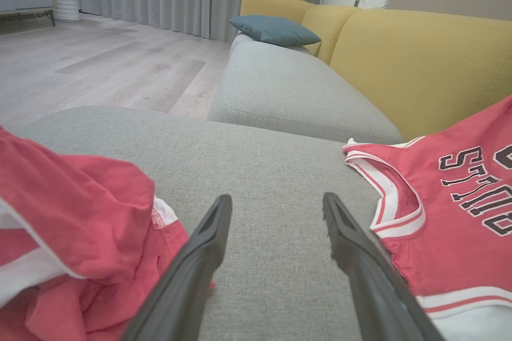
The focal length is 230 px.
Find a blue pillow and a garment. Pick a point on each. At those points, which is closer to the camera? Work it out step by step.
Blue pillow: pixel (273, 29), depth ~ 144.1 cm
Garment: pixel (470, 228), depth ~ 24.5 cm
Compare the depths: 24.5 < 144.1
Closer: garment
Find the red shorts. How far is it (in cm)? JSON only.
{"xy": [43, 237], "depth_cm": 10.4}
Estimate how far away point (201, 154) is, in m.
0.29
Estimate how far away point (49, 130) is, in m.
0.29
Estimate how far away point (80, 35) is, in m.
1.94
